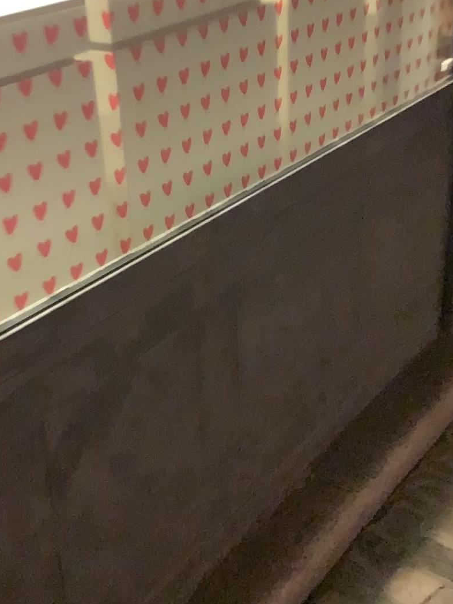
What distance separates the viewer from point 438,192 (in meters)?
2.26

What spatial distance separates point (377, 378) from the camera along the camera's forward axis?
89.2 inches

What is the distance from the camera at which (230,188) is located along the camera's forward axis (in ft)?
5.95

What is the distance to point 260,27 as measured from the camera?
72.5 inches

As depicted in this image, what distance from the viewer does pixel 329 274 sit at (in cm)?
189

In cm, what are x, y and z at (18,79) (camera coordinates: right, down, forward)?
(-31, -33, 134)

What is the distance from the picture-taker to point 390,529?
198 centimetres

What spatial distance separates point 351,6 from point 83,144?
94 cm

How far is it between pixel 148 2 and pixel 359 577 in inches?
46.1

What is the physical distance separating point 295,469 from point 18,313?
0.92m

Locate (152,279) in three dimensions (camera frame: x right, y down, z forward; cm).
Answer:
(-11, -4, 139)

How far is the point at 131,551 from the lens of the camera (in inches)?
60.9

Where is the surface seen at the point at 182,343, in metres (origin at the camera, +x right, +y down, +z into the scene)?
(-0.07, 0.07, 1.51)

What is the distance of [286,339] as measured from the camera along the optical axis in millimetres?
1800

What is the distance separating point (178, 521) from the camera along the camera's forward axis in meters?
1.65
